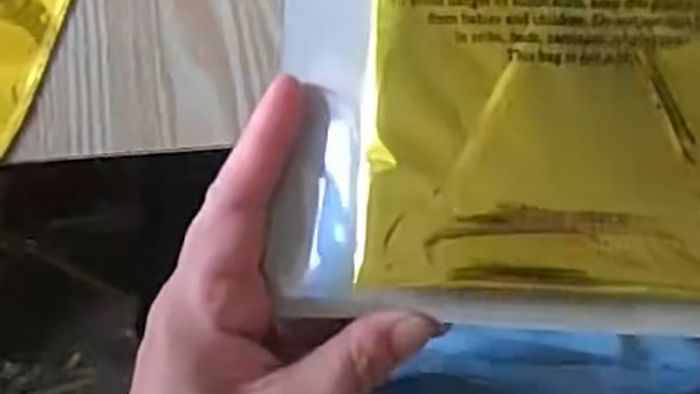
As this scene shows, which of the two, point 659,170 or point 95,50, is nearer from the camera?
point 659,170

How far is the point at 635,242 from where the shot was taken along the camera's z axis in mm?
274

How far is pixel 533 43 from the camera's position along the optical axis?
0.896 feet

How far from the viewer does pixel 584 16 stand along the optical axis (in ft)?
0.894

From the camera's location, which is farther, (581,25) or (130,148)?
(130,148)

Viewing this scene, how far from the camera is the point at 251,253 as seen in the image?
0.277 meters

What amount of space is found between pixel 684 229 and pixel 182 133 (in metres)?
0.172

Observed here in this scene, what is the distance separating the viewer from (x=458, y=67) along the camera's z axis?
0.907 feet

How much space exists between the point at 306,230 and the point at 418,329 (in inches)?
1.87

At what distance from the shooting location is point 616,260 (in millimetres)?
276

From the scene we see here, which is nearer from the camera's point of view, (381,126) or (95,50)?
(381,126)

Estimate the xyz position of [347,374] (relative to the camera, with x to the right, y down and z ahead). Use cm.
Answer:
(0.0, 5.3, 27.4)

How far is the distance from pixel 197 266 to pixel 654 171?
14.3 centimetres

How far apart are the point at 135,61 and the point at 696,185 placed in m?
0.196

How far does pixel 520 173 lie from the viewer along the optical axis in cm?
27.6

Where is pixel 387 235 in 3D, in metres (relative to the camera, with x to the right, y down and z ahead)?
(0.012, 0.012, 0.278)

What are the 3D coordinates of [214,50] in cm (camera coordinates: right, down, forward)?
(-4.7, -5.2, 31.4)

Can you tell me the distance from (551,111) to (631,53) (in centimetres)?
3.1

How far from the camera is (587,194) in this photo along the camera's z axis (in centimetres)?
27.4

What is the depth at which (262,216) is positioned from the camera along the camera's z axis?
0.278 meters

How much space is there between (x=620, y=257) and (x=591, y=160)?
0.032 meters
